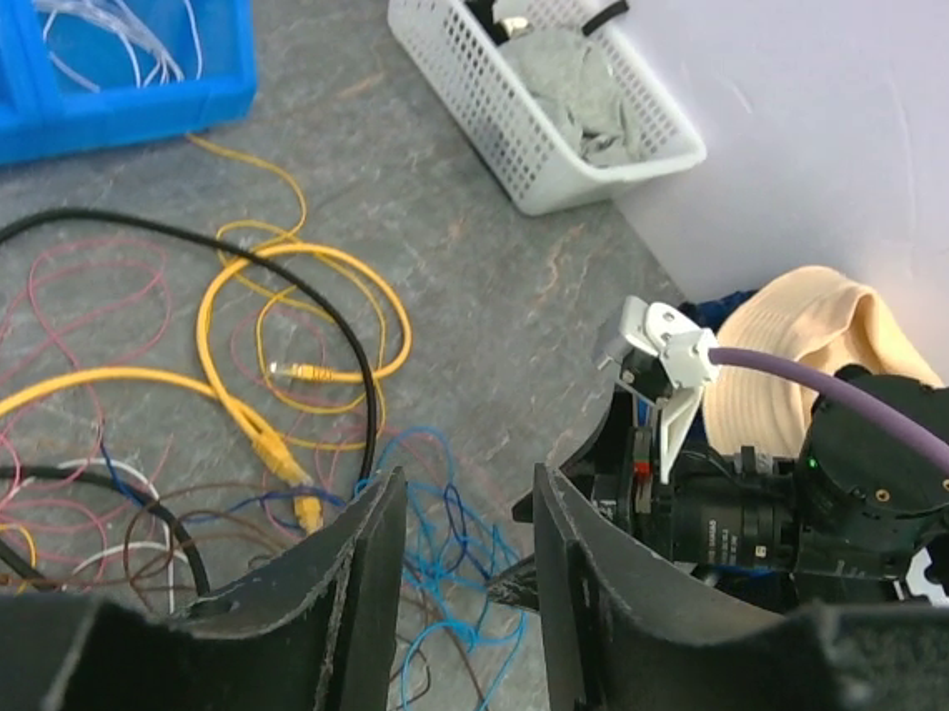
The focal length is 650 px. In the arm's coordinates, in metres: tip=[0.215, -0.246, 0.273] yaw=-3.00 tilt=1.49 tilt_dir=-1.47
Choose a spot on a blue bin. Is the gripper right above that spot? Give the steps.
Blue bin: at (5, 107)
Where the gripper would land: (225, 685)
Gap right in the picture ~ -0.193 m
Gap up in the picture ~ 0.270 m
Picture right, in the arm's axes = (cos(yaw), sin(yaw)) = (cos(-3.00), sin(-3.00)) = (-0.990, -0.141)
Picture up, in the arm's axes = (-sin(yaw), cos(yaw)) = (0.141, -0.990)
Move = gap right * picture right + gap up * picture up = -0.193 * (-0.990, -0.141) + 0.270 * (0.141, -0.990) = (0.229, -0.240) m
New position = tip + move = (0.215, -0.246) + (0.229, -0.240) = (0.444, -0.486) m
Length of the move = sqrt(0.229**2 + (-0.240)**2) = 0.332 m
Lined up (within 0.02 m)? 0.332 >= 0.02, so no
